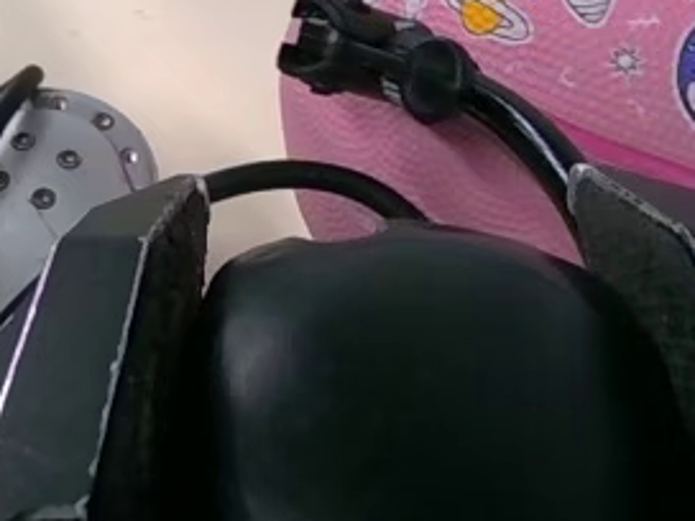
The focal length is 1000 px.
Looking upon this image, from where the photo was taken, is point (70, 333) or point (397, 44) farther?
point (397, 44)

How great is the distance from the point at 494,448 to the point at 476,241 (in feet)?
0.074

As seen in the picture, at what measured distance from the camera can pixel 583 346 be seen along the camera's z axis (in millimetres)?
78

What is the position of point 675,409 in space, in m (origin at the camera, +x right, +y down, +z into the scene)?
(0.024, 0.011, 0.077)

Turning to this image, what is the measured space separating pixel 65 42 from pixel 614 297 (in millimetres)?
379

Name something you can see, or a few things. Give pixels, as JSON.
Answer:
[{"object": "needle", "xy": [369, 57]}]

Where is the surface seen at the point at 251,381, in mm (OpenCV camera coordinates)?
(-7, 9, 75)

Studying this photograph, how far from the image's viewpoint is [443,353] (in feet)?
0.247

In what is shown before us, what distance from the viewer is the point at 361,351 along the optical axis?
0.075 m

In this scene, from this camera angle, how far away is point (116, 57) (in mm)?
413

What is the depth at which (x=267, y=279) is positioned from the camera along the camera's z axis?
84 millimetres

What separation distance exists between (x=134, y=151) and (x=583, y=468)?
7.96 inches

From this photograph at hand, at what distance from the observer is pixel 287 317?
78mm

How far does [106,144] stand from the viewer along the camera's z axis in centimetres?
24.8

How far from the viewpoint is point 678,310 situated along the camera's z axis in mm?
76

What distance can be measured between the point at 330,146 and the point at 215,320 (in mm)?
153

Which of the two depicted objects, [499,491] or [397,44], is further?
[397,44]
